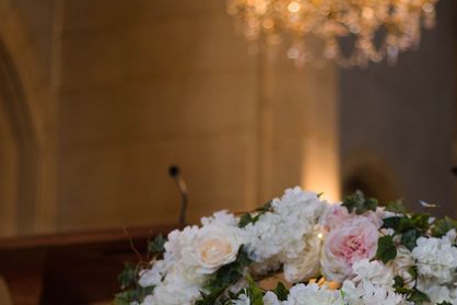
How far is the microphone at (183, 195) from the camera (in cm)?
612.5
